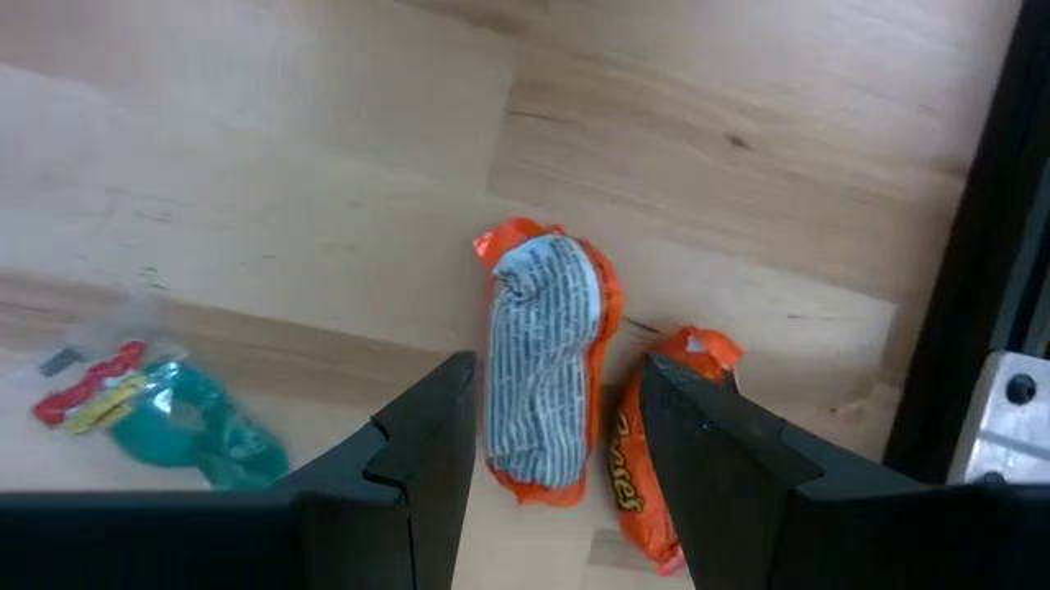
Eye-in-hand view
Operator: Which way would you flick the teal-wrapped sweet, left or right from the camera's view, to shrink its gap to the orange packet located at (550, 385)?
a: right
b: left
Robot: a
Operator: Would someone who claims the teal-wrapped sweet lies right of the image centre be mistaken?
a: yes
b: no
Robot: a
